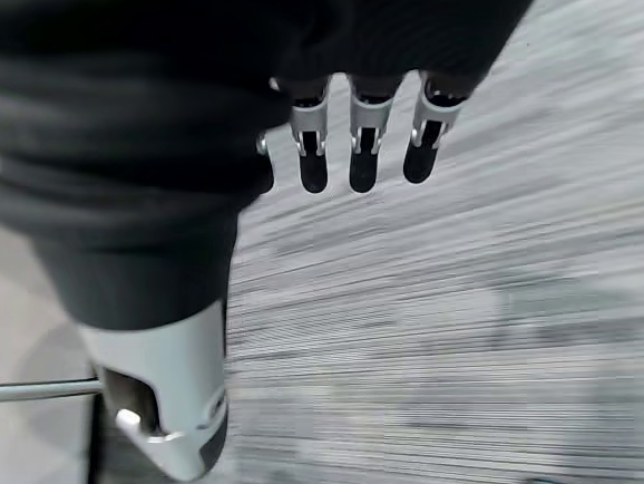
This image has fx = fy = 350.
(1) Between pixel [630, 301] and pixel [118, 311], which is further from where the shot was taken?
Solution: pixel [630, 301]
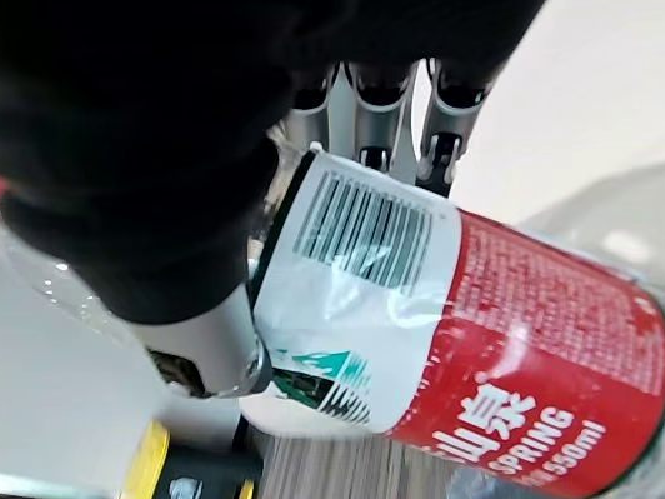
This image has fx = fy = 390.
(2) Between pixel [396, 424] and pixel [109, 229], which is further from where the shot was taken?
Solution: pixel [396, 424]
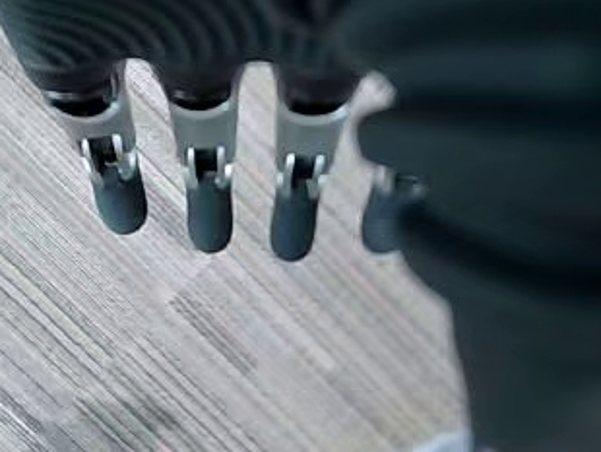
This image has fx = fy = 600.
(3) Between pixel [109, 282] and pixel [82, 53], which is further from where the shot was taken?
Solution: pixel [109, 282]
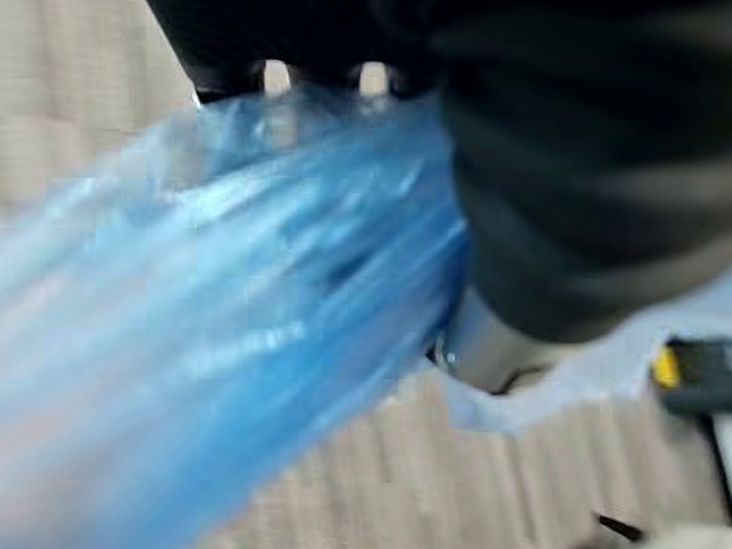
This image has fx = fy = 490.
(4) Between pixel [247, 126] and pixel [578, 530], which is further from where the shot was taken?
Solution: pixel [578, 530]
